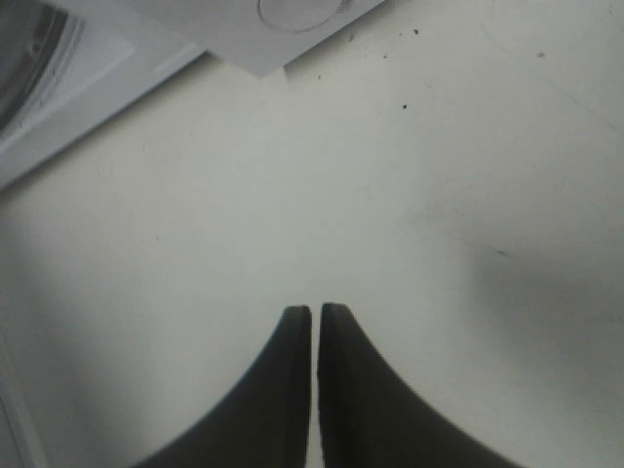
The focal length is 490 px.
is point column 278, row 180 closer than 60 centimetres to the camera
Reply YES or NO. YES
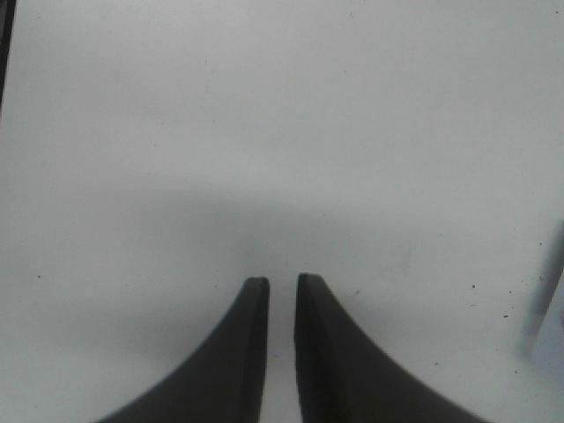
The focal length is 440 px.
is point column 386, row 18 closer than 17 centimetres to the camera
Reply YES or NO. NO
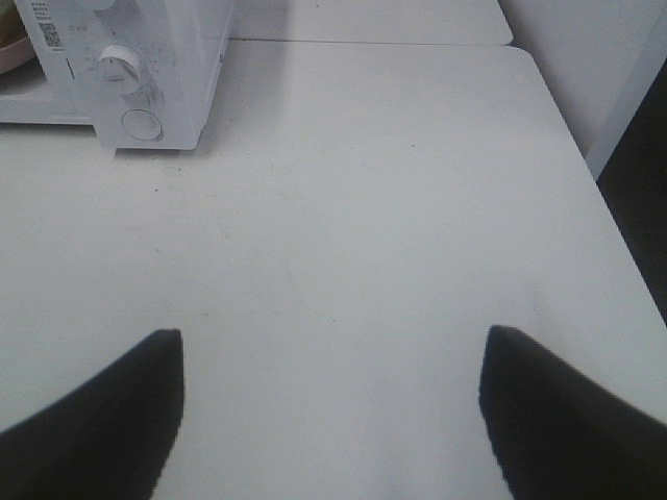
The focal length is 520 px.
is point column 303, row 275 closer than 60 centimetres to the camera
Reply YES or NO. YES
